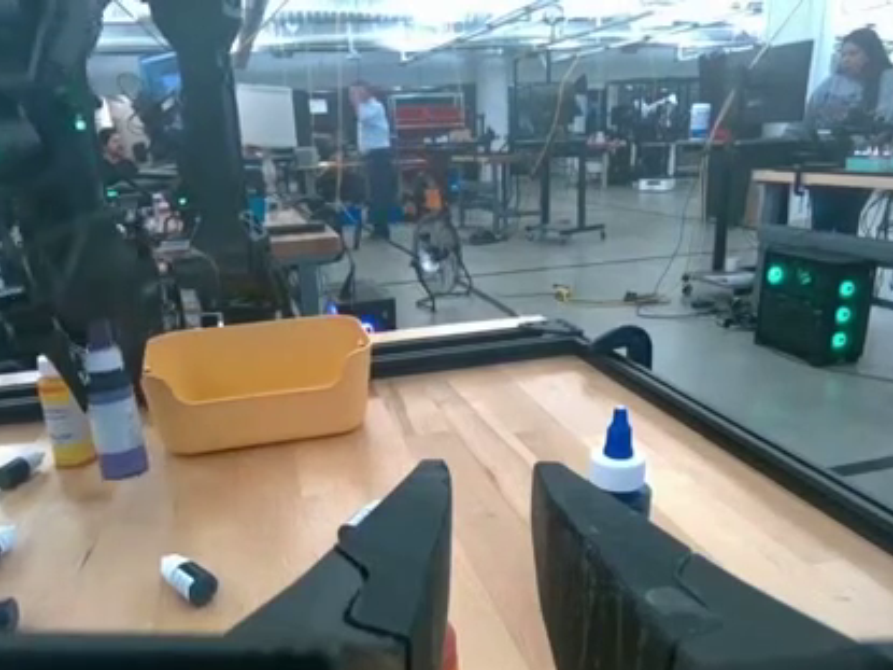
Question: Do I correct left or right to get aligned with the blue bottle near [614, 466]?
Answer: I'd say right.

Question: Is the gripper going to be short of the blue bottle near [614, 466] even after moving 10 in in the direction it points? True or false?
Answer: False.

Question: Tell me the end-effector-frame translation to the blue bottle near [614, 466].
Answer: The gripper should go 3.2 in to the right, 4.1 in down and 8.5 in forward.

